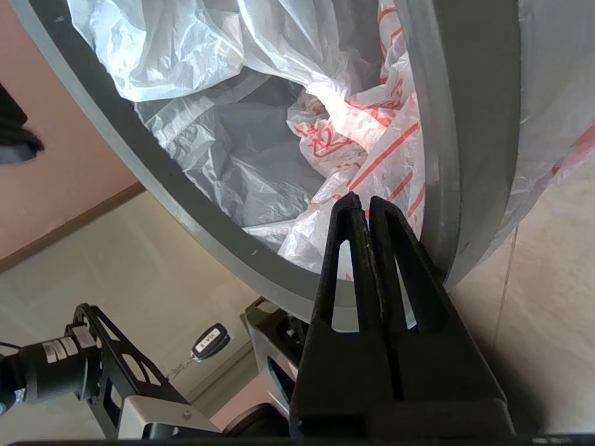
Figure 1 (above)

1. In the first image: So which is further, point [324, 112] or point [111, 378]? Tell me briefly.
Point [111, 378] is the farther one.
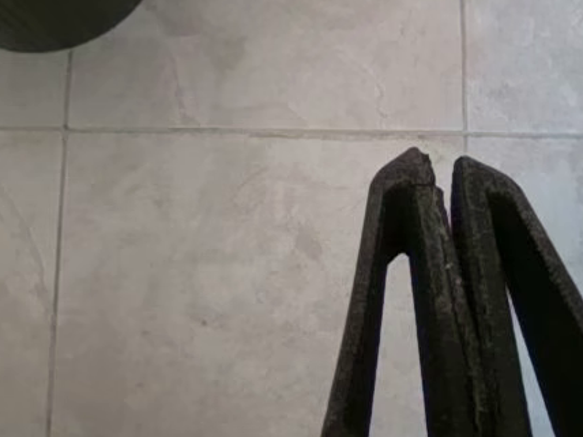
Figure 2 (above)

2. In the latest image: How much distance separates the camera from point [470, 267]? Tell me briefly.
Depth: 0.106 m.
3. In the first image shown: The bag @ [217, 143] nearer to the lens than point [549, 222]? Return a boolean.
true
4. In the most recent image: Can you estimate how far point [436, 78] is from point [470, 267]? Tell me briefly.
Around 0.577 m, point to point.
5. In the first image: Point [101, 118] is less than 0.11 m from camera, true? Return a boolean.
false
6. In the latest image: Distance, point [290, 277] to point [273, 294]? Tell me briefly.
Roughly 0.018 m.
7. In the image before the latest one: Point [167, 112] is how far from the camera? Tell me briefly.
Its depth is about 0.248 m.
